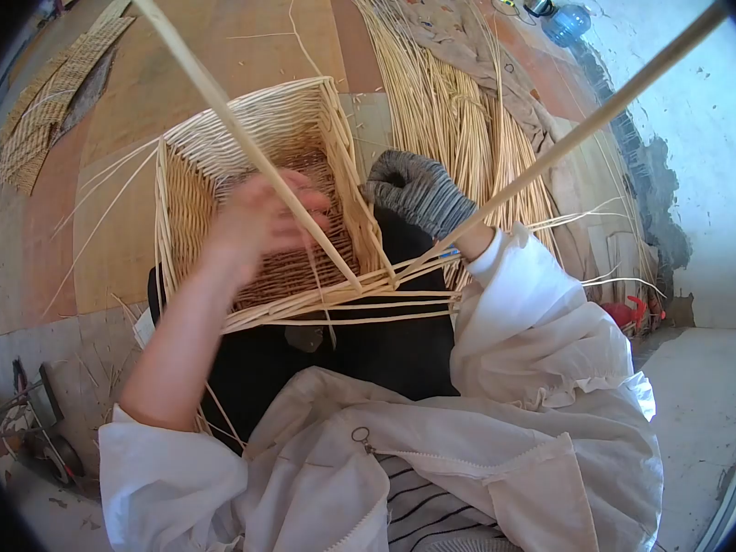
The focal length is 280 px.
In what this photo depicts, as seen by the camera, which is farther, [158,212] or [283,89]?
[283,89]

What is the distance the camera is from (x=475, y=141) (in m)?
0.880

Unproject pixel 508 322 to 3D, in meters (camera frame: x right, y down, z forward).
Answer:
(0.147, 0.049, 0.268)

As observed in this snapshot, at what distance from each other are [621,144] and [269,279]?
234.5 centimetres

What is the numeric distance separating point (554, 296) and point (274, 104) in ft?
1.363

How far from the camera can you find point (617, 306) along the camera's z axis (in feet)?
3.064

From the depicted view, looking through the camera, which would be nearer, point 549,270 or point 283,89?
point 549,270

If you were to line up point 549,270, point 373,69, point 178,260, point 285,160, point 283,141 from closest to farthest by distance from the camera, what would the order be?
point 549,270
point 178,260
point 283,141
point 285,160
point 373,69

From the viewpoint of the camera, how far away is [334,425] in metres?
0.296

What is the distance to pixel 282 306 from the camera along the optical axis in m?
0.264

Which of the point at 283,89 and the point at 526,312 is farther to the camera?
the point at 283,89

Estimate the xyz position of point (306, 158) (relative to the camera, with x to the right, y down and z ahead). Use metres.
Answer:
(-0.111, -0.209, 0.465)

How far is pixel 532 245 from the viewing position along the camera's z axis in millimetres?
245

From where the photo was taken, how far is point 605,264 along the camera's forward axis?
108.2cm

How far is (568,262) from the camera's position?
0.946 metres

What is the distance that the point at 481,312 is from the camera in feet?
0.887

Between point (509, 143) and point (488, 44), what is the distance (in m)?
0.635

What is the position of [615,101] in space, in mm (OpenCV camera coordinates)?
(1803, -1293, 1148)

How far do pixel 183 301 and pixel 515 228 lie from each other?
31.6cm

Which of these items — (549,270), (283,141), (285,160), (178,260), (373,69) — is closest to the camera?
(549,270)

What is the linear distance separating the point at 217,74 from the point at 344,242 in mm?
1031

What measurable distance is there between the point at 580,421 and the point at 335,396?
0.319m

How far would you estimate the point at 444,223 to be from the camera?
25.9cm
